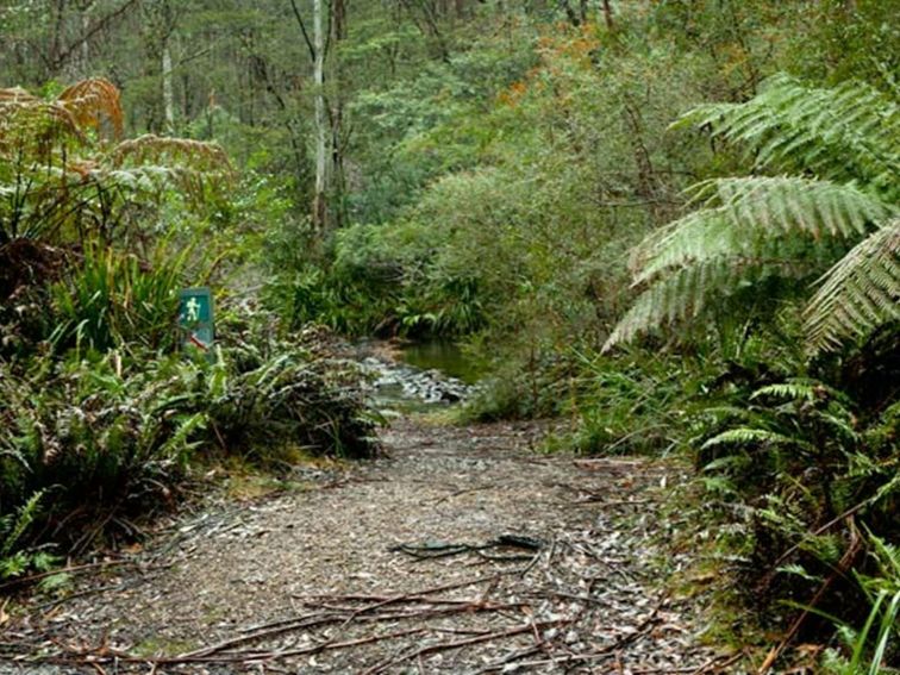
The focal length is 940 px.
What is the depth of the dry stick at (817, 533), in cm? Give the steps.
Edges: (767, 573), (871, 497)
True span ≈ 35.0 cm
Span in the image = sqrt((871 - 767)^2 + (573 - 497)^2) = 129 px
Depth = focal length * true span / span in the image = 940 * 35.0 / 129 = 255.0 cm
